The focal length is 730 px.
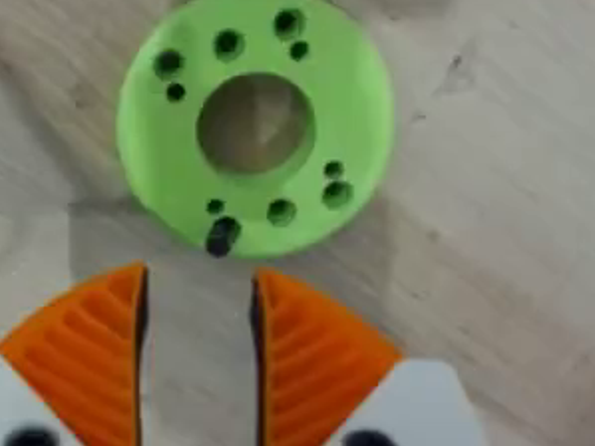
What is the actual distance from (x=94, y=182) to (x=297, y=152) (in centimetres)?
7.1

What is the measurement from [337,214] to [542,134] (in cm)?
8.1

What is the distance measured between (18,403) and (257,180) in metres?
0.145

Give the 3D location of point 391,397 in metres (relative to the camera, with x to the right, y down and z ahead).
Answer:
(0.016, 0.030, 0.128)

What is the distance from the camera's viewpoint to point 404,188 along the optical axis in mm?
270

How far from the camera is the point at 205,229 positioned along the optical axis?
0.242 m

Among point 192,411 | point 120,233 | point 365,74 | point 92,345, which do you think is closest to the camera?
point 92,345

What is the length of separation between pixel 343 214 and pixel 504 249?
0.238ft

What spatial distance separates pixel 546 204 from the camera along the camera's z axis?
0.282 m

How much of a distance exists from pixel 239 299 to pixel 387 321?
58 millimetres

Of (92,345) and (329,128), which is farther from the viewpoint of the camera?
(329,128)

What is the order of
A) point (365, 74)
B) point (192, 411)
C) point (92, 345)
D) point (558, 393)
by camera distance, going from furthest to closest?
point (558, 393) → point (192, 411) → point (365, 74) → point (92, 345)

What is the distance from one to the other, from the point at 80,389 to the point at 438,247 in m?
0.180

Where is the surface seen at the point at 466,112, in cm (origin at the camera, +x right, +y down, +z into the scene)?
(5.7, -3.8, 26.4)

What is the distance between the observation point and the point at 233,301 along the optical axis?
0.274m

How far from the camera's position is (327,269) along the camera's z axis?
0.275 metres

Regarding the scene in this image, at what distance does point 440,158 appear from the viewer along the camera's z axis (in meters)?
0.268

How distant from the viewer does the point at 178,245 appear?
0.262 metres

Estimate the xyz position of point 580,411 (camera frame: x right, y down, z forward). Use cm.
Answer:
(11.3, 7.7, 31.7)

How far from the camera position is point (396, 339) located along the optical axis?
0.291m

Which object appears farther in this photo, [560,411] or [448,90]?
[560,411]

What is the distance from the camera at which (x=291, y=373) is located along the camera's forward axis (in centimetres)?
13.7
